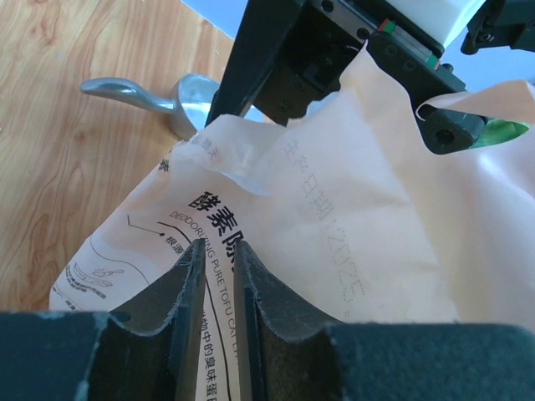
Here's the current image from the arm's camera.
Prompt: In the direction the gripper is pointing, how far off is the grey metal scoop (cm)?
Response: ~22.7 cm.

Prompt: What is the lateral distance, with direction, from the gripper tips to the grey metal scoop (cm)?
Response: 3.4 cm left.

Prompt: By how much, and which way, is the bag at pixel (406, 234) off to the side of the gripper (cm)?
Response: 6.1 cm right.

